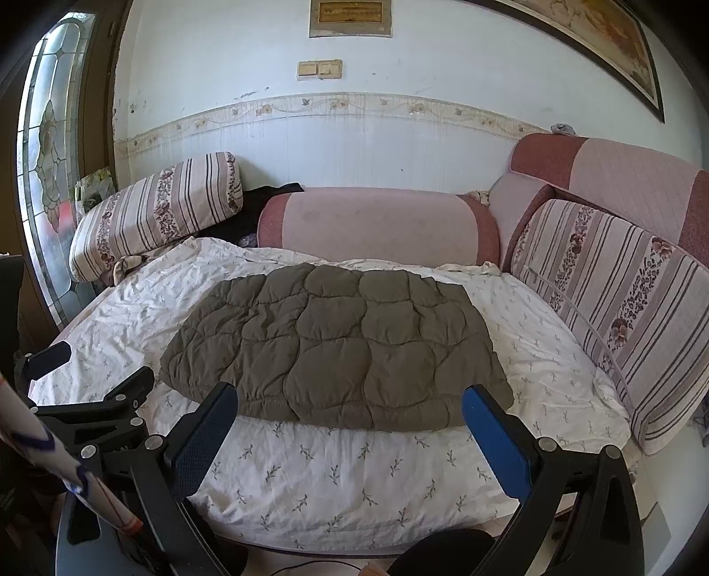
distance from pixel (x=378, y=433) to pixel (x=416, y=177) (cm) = 93.2
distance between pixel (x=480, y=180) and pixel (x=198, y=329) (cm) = 108.8
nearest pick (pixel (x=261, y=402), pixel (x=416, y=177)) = pixel (x=261, y=402)
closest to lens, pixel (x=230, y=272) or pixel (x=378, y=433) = pixel (x=378, y=433)
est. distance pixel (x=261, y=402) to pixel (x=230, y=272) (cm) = 51.7
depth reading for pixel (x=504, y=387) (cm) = 32.4
